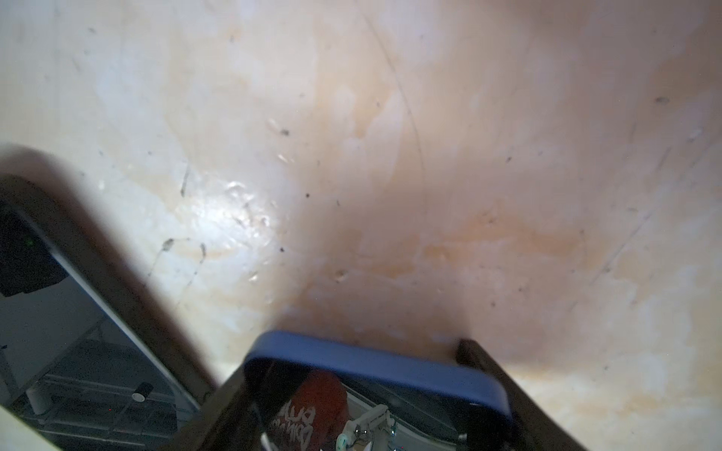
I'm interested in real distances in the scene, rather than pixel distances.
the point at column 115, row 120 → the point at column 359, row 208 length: 0.068 m
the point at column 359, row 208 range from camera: 0.076 m
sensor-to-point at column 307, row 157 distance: 0.070 m
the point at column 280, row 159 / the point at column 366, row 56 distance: 0.033 m
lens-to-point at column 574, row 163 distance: 0.071 m
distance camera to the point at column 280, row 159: 0.070 m
